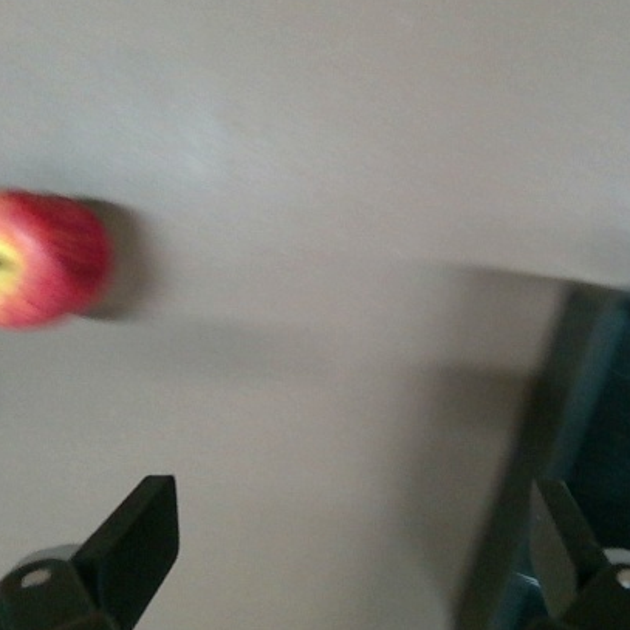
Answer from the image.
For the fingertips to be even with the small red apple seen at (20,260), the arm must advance 12 cm.
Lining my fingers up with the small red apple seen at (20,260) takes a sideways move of 16 cm left.
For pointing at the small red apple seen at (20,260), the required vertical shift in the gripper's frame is up.
